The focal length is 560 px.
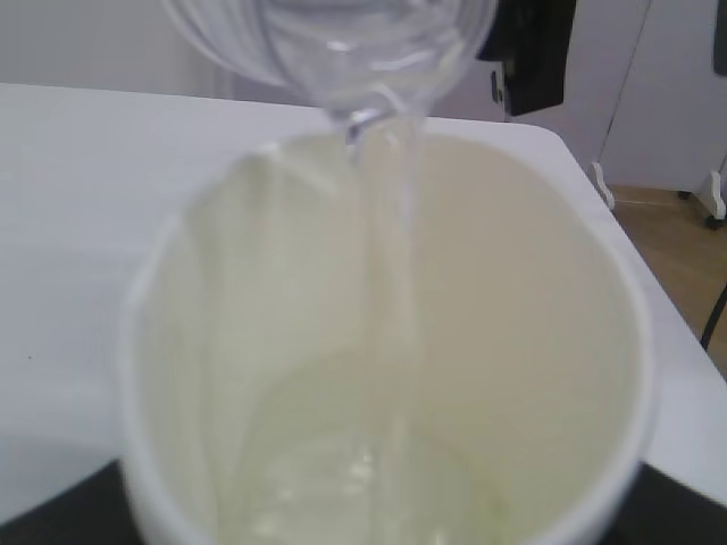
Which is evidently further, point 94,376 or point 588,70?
point 588,70

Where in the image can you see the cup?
(546, 340)

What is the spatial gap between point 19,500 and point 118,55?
87.1cm

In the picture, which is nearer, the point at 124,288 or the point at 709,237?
the point at 124,288

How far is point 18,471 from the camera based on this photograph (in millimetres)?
186

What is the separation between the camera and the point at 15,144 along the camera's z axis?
1.296 ft

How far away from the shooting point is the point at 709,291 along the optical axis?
1.445 meters

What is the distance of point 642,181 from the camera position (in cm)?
174.0

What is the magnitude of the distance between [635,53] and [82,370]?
163.3 centimetres

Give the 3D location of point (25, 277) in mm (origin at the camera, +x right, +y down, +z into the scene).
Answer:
(-163, 11, 273)

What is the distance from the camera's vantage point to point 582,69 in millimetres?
1509

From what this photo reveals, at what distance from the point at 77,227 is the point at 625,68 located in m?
1.562

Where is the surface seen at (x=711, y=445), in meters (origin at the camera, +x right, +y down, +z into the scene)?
(0.134, 0.074, 0.216)

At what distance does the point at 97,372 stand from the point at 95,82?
760 millimetres

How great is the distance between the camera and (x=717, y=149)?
1.700m

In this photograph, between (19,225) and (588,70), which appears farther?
(588,70)

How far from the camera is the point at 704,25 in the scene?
58.46 inches

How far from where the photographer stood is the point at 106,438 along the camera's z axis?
7.82 inches
